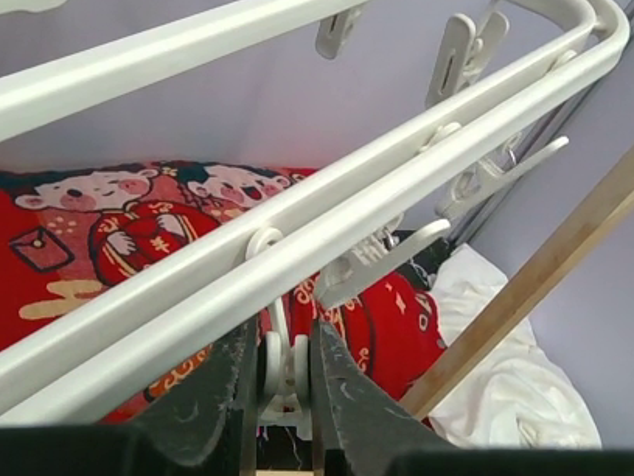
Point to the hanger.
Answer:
(111, 81)

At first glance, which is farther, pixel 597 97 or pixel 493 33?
pixel 597 97

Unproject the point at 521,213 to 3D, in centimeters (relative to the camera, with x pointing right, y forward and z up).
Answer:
(34.6, 103.8, 4.0)

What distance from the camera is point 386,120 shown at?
837 millimetres

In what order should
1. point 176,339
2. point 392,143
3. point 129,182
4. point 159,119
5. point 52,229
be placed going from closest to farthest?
point 176,339 < point 392,143 < point 52,229 < point 129,182 < point 159,119

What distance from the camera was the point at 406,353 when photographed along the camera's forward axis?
701mm

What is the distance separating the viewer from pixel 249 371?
114 mm

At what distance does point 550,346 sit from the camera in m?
0.99

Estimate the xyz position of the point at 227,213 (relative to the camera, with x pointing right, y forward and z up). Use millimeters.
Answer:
(-92, 624, 25)

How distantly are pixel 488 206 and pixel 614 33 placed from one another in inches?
34.34

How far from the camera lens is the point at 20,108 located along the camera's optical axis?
0.16 metres

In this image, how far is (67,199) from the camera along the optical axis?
563 mm

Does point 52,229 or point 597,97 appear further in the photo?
point 597,97

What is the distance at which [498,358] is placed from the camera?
855 millimetres

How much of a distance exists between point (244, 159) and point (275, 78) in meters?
0.12

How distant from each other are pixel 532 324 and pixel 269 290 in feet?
3.21

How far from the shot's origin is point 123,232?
55.4 centimetres

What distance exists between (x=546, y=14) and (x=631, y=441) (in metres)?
0.82
